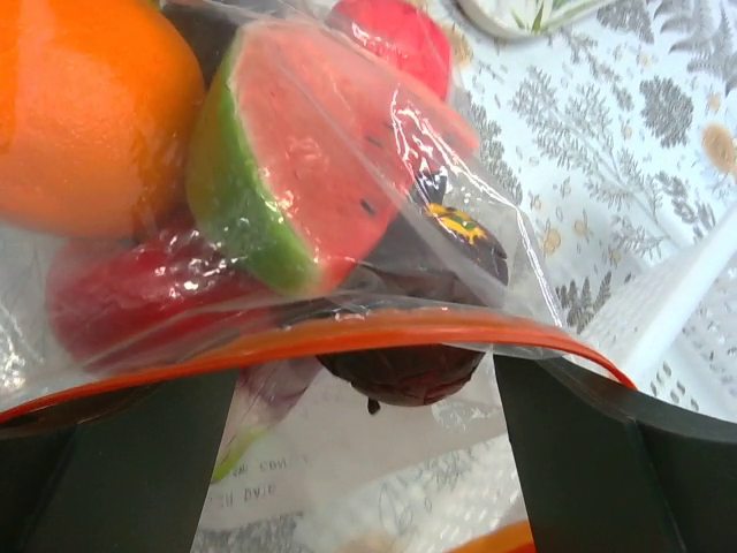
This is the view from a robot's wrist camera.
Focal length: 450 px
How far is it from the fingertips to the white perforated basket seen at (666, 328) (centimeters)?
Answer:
11.3 cm.
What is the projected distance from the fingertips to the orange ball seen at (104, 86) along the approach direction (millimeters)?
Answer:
32 mm.
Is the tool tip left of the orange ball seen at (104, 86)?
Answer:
No.
